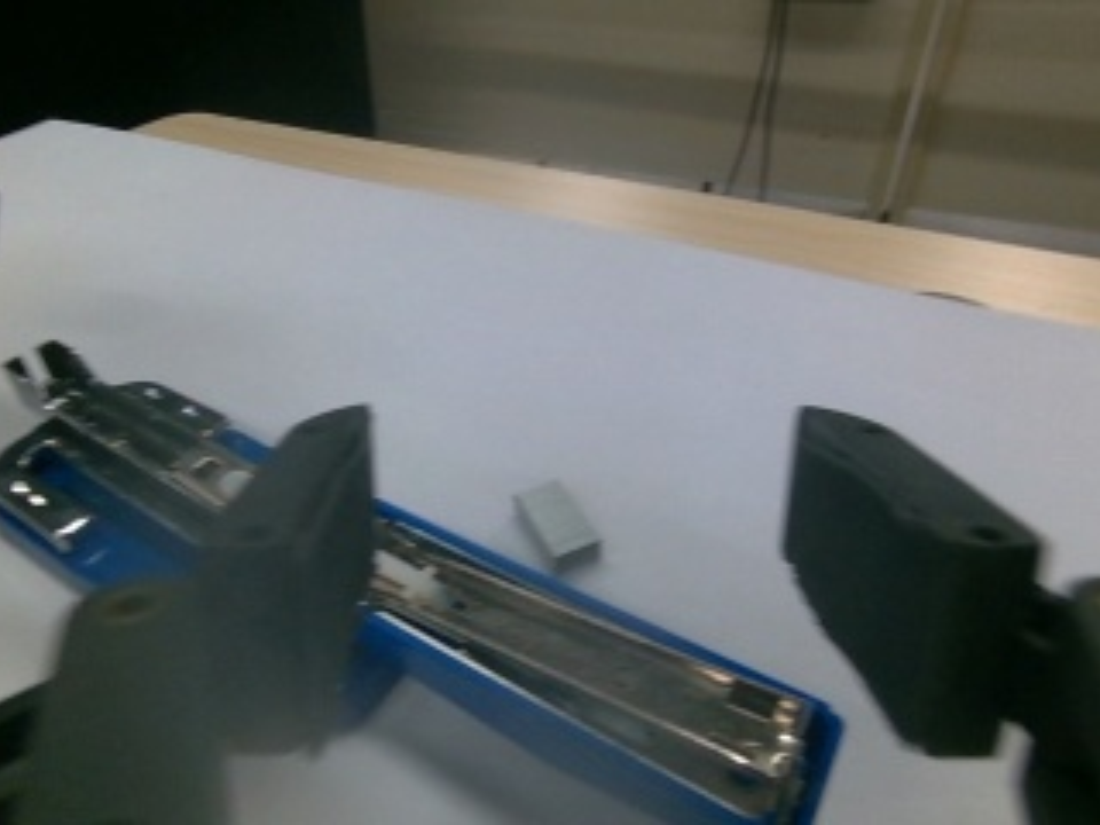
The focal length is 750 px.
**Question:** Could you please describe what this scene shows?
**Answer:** An open blue stapler lies on a white surface with a small grey block of staples beside it. Two dark gripper fingers reach in from the left and right. Behind them are a light wooden edge and a beige wall with some cables.

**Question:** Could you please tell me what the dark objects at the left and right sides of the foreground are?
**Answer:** The gripper's fingers.

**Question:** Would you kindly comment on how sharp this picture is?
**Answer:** The picture is rather soft and slightly blurry overall.

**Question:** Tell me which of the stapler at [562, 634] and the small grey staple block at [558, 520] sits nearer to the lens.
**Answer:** stapler

